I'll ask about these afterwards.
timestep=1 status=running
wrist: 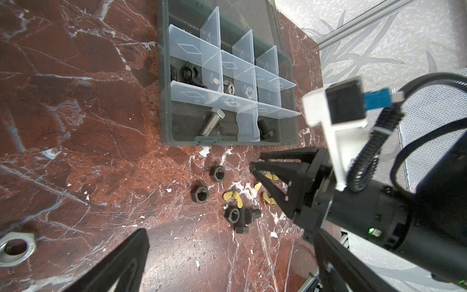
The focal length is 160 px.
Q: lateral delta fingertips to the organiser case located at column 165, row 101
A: Left by 77 mm.
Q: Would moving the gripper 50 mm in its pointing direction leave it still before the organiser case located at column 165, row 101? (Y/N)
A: Y.
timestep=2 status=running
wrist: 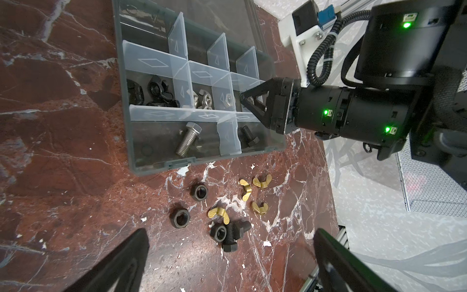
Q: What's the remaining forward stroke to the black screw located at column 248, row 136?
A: About 247 mm.
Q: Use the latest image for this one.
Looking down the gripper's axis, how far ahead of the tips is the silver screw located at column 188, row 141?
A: About 162 mm.
